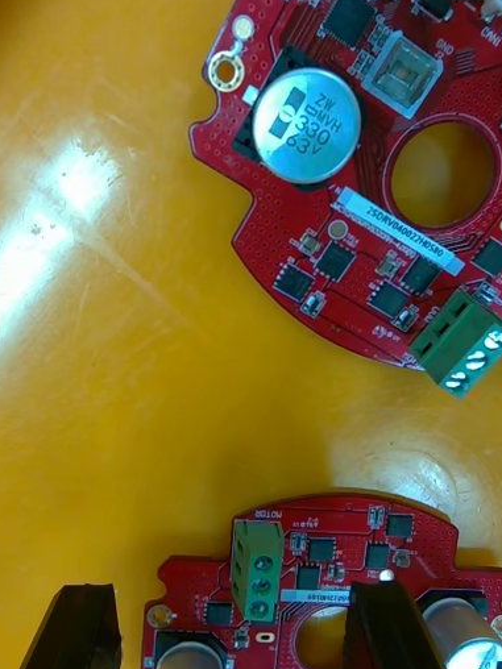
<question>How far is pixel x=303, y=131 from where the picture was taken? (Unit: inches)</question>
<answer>It's 3.0 in away.</answer>
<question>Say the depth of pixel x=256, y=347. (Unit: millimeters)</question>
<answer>Pixel x=256, y=347 sits about 109 mm away.</answer>
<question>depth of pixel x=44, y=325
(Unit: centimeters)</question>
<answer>Approximately 10.4 cm.</answer>
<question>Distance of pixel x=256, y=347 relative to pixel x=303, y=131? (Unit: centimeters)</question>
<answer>That's roughly 4.6 cm.</answer>
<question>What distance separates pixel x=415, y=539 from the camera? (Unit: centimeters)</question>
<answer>Depth: 12.2 cm.</answer>
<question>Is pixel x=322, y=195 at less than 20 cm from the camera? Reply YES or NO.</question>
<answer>YES</answer>
